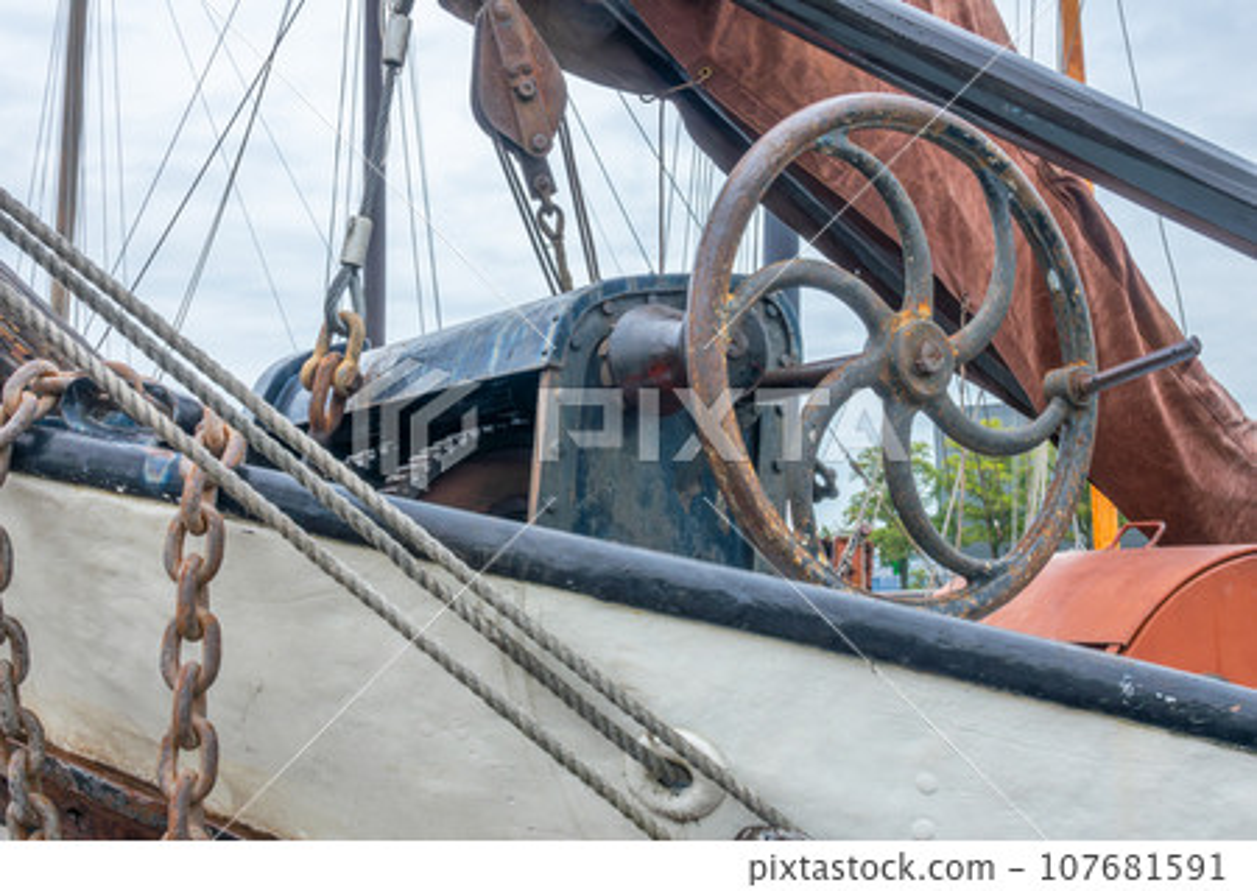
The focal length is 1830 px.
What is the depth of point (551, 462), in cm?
228.2
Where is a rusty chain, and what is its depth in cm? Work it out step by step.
Position in the image: (191, 632)
Endpoints: (180, 839), (208, 409)
Apparent span = sqrt((208 - 180)^2 + (839 - 409)^2) = 431 px
True span ≈ 43.1 cm
Distance from the camera = focal length * true span / apparent span = 1830 * 43.1 / 431 = 183.0 cm
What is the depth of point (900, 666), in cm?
190.9
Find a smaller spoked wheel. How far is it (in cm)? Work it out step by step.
Position in the image: (892, 347)
Endpoints: (825, 101), (976, 615)
Apparent span = sqrt((976 - 825)^2 + (615 - 101)^2) = 536 px
True span ≈ 63.5 cm
Distance from the camera = focal length * true span / apparent span = 1830 * 63.5 / 536 = 216.8 cm
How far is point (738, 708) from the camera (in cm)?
190.4
